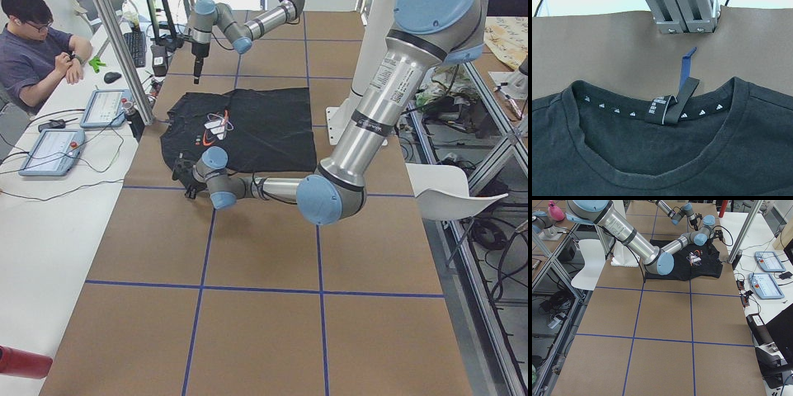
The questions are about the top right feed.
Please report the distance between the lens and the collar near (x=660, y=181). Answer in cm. Approximately 34.2 cm.
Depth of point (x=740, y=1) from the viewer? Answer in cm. I'd say 46.8 cm.
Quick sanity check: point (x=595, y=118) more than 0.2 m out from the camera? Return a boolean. true
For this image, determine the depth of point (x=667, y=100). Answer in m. Approximately 0.363 m.
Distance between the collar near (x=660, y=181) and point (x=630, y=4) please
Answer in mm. It comes to 327 mm.
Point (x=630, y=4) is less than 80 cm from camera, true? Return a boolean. true
